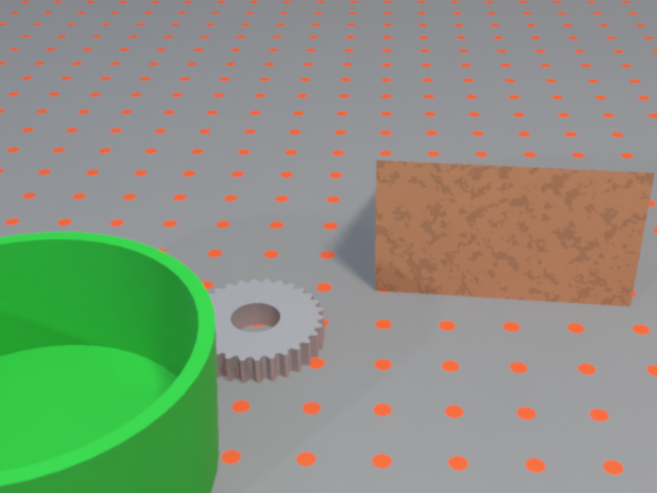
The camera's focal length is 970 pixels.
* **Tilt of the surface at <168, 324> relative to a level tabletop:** 87 deg
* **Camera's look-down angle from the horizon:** 32 deg
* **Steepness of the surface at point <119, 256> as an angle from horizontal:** 87 deg
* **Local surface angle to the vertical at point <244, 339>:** 90 deg
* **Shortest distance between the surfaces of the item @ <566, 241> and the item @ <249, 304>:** 0.021 meters
